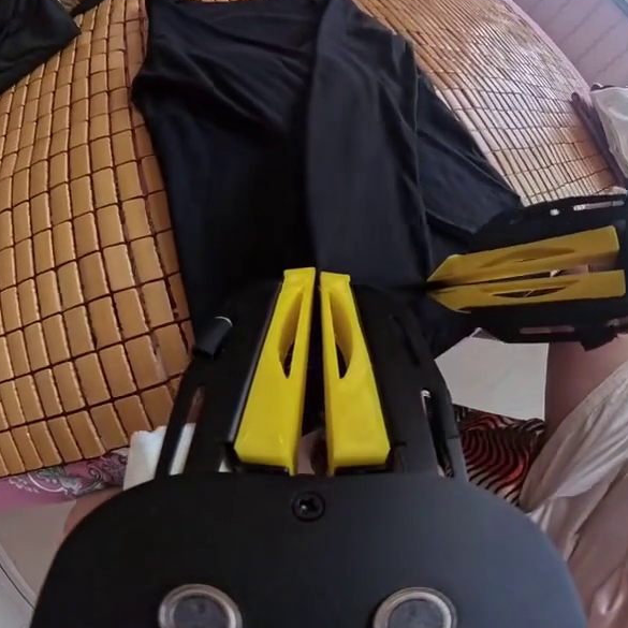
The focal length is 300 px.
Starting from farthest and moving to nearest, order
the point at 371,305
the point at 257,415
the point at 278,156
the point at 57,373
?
the point at 278,156 > the point at 57,373 > the point at 371,305 > the point at 257,415

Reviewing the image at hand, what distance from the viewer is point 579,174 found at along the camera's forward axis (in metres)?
0.414

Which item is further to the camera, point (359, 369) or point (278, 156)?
point (278, 156)

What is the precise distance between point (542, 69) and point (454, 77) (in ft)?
1.671

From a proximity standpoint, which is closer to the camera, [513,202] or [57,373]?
[57,373]

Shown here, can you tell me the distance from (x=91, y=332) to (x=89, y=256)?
6.4 cm

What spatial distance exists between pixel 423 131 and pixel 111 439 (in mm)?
443

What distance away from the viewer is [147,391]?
0.211 m

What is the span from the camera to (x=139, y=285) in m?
0.221

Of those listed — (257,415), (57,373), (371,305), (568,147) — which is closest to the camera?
(257,415)

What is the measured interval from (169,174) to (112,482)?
0.895 ft

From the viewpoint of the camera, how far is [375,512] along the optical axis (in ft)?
0.164

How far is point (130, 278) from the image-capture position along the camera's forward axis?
0.219 m

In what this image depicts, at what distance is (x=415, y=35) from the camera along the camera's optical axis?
0.365 meters

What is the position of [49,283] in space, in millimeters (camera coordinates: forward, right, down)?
(201, -227, -17)

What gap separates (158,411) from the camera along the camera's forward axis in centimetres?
21.1

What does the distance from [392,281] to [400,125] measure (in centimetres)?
19.1

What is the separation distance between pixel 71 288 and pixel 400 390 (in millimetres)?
262

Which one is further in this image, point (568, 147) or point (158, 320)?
point (568, 147)

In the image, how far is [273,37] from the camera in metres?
0.288

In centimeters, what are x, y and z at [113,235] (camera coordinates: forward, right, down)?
(21.8, -17.2, -6.1)

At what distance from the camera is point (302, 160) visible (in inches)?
10.24

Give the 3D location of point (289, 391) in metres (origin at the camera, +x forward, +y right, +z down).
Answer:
(0.078, -0.006, 0.020)
